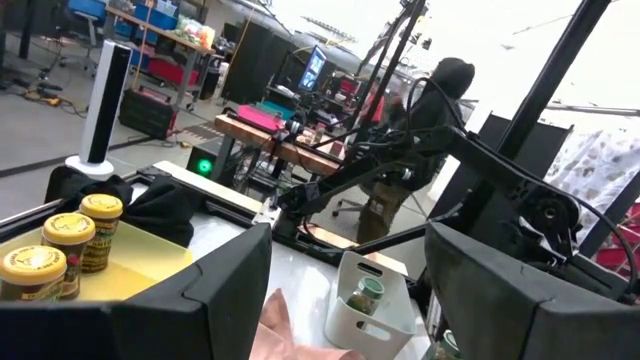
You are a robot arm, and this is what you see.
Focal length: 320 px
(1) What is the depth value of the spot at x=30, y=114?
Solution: 2.83 metres
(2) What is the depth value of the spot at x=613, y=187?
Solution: 2.38 metres
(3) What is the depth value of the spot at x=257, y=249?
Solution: 0.09 metres
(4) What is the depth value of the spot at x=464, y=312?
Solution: 0.08 metres
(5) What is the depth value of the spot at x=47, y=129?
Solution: 2.72 metres
